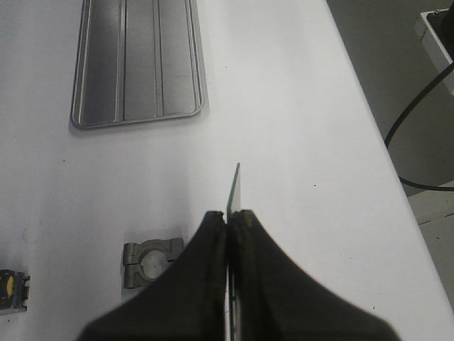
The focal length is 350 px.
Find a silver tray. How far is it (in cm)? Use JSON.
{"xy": [139, 64], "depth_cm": 42.8}
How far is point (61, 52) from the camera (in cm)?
44.7
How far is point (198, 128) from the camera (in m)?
0.383
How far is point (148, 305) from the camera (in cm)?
6.5
